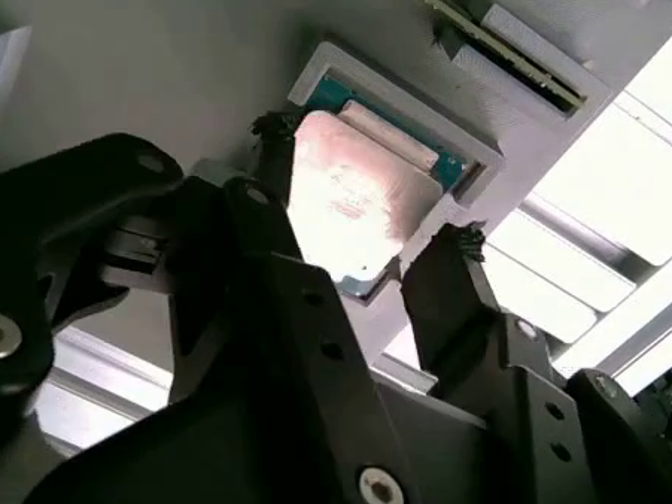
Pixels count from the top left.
Estimate the camera's range to point (313, 188). Tell me briefly. -> Roughly 159mm.
Is point (158, 249) in excess of 150mm from the lens? -> No.
Which sits closer to the camera, point (505, 187) or point (185, 218), in this frame? Tell me briefly. -> point (185, 218)
Give an estimate of the distance between point (185, 218) and point (318, 33). Tell me briefly. -> Straight line: 73mm.
How far is point (370, 182) from where the picture was taken? Answer in a sentence. -> It's 158mm away.
I need to know which is nearer the camera, point (318, 33) or point (644, 202). Answer in a sentence. -> Point (318, 33) is closer.
Report the point-to-point distance between point (313, 188) and point (370, 182). Tell me briefly. -> About 15mm.
